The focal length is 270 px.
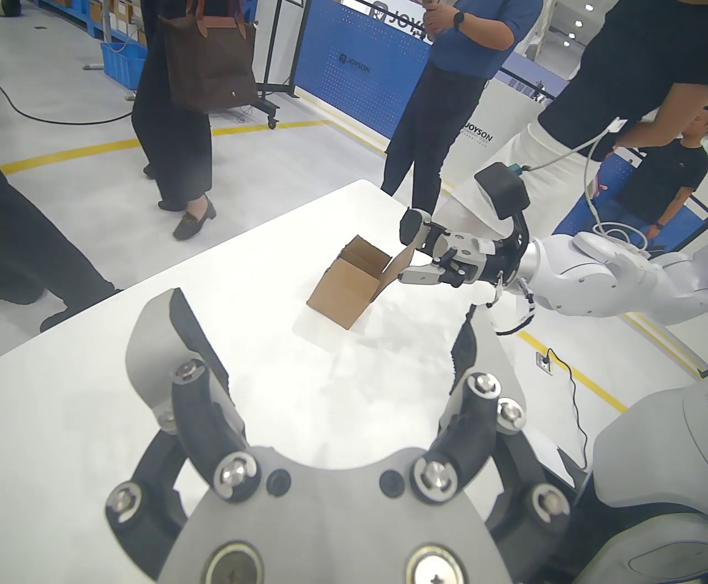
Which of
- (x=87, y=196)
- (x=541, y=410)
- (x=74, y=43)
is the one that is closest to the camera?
(x=87, y=196)

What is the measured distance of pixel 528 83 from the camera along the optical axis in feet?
7.606

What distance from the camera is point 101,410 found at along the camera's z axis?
9.69 inches

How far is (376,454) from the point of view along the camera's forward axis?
1.075 feet

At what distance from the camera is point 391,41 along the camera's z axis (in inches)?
101.75

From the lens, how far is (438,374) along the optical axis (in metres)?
0.457

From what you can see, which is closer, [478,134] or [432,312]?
[432,312]

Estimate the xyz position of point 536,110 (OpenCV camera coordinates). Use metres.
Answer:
(1.838, -1.729, 2.302)

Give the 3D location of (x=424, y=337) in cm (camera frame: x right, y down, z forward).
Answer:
(16.3, 7.7, 50.1)

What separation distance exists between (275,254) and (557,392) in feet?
6.005

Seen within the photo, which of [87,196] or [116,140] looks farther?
[116,140]

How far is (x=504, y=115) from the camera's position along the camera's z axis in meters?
2.457

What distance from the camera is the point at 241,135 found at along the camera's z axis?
2.139 m

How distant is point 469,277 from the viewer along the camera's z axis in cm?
33.3

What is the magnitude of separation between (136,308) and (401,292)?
45.5cm

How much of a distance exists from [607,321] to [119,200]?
3831mm

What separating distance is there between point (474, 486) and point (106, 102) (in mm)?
2917

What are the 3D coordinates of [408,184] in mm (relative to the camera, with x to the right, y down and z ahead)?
(731, -1174, 2743)

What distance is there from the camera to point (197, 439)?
0.211 ft

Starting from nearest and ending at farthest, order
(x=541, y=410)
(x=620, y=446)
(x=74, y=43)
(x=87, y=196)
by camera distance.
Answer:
(x=620, y=446)
(x=87, y=196)
(x=541, y=410)
(x=74, y=43)

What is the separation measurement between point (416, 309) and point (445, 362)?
0.386 ft

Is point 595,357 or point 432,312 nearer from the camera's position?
point 432,312

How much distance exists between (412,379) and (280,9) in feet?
11.758
